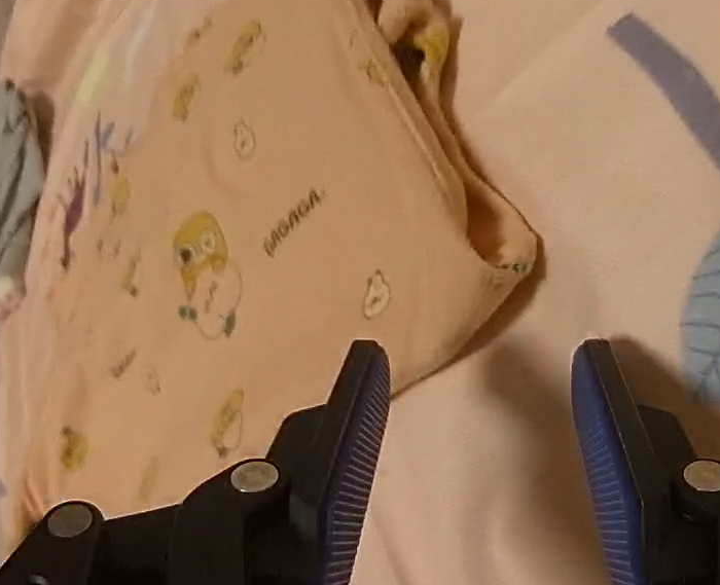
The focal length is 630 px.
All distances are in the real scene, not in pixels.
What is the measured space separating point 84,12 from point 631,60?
0.66 meters

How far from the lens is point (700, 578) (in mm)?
64

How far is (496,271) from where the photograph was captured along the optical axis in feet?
0.46

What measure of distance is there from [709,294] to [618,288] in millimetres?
21

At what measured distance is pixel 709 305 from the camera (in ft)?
0.36

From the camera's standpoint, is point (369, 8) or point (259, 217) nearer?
point (369, 8)

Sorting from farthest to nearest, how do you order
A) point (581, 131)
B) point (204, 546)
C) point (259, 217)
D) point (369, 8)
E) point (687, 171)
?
point (259, 217)
point (369, 8)
point (581, 131)
point (687, 171)
point (204, 546)

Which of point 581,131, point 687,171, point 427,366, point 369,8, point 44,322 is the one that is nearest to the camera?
point 687,171

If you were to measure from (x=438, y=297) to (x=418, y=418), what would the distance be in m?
0.03

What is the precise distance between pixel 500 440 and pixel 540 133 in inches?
2.95

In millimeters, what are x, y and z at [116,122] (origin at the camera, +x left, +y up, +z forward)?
(194, 123, 458)

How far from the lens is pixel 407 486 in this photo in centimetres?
16.4

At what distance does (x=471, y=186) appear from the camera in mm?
153

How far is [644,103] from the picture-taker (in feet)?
0.41

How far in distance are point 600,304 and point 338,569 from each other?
0.259 feet

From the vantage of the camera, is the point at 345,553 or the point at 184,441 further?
the point at 184,441

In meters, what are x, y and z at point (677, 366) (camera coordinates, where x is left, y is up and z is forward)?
(-0.061, -0.016, 0.112)

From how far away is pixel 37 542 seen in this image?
7.5 cm

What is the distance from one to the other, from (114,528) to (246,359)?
14.3 centimetres

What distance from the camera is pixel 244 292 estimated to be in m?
0.23

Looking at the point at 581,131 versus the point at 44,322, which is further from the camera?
the point at 44,322

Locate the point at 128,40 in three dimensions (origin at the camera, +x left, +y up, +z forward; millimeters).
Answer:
(205, 202, 484)

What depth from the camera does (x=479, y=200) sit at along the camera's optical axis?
0.15 m
